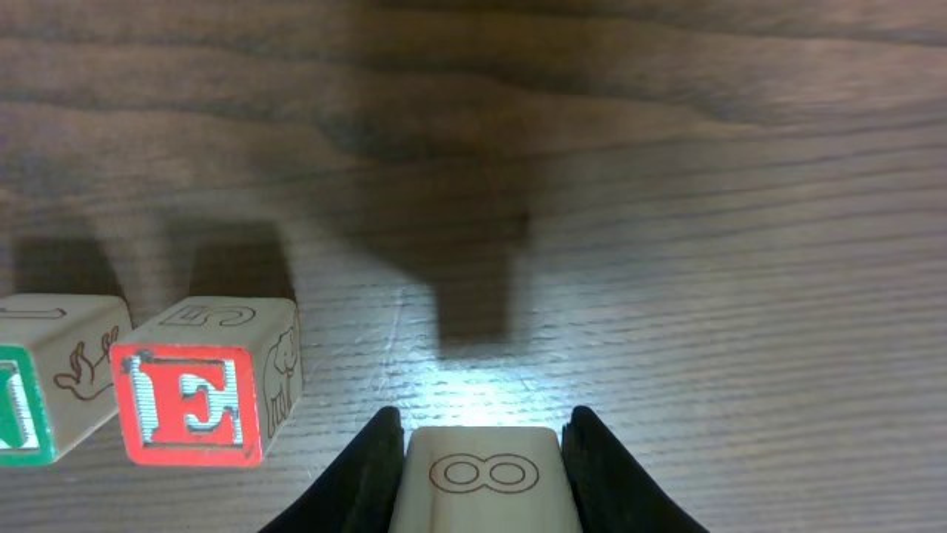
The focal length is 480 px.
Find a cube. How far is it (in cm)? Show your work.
Pixel: (61, 327)
Opposite edges: (65, 295), (65, 452)
Span in the image = 452 − 295 = 157 px
Real span ≈ 3.9 cm
Distance from the camera = focal length × real span ÷ span in the image = 480 × 3.9 ÷ 157 = 11.9 cm
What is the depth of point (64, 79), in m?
0.113
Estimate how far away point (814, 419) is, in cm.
14.5
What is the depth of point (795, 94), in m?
0.119
